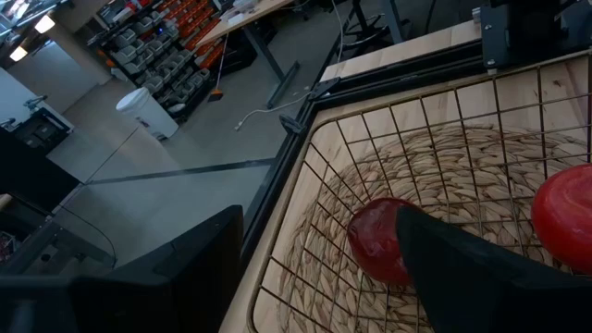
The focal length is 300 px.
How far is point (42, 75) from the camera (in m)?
4.35
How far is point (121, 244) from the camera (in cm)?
237.4
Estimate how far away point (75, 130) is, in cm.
461.6
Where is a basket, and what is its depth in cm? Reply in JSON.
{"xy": [457, 148], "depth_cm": 37.3}
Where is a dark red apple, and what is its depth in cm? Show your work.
Pixel: (561, 204)
Edge pixels: (561, 172), (561, 260)
Size in pixels = 260 - 172 = 88 px
Real size ≈ 6.3 cm
Depth = focal length * real size / size in pixels = 300 * 6.3 / 88 = 21.5 cm
